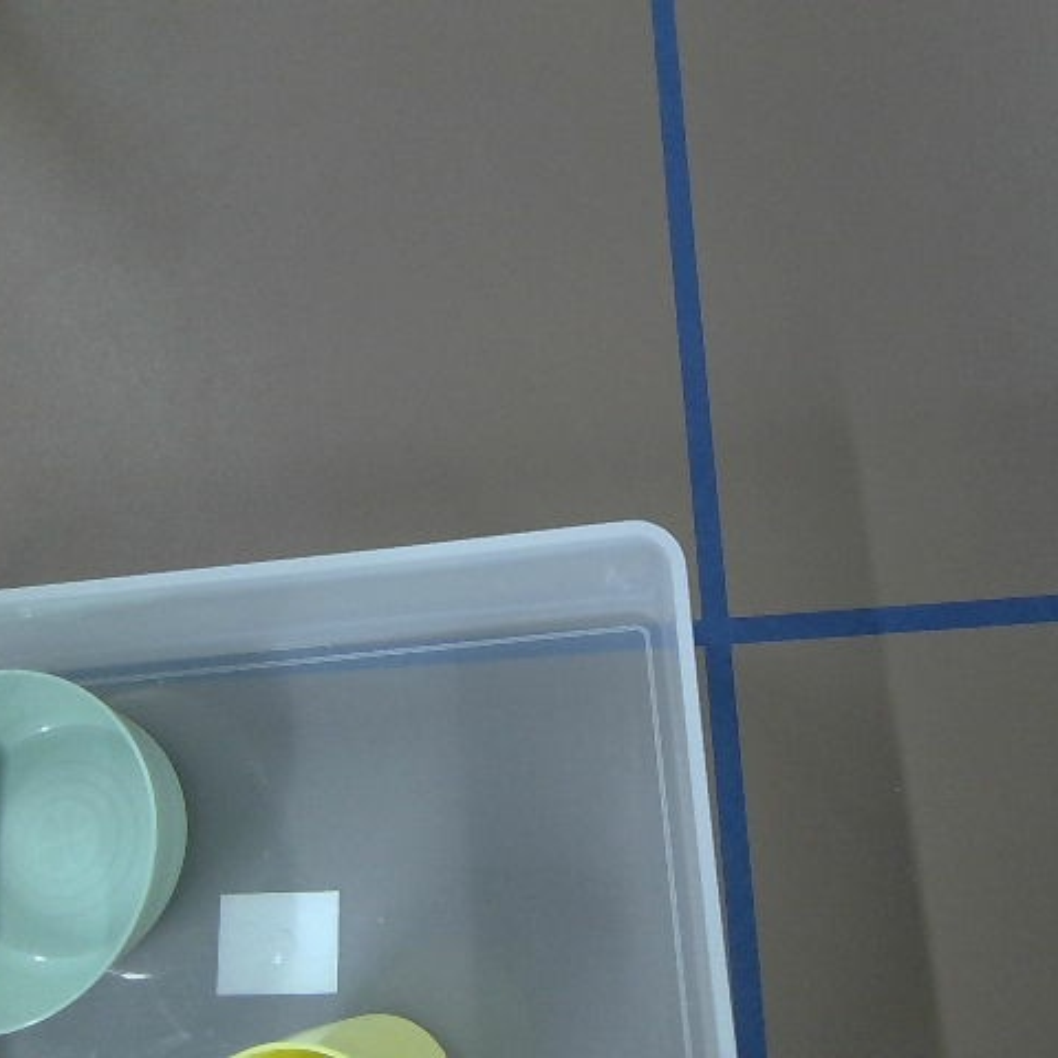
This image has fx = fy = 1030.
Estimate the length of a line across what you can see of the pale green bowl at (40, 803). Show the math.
True span ≈ 11.7 cm
Opposite edges: (44, 675), (44, 1017)
Apparent span = 1017 - 675 = 342 px
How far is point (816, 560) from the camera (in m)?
0.390
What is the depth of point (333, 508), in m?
0.413
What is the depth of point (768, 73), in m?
0.439
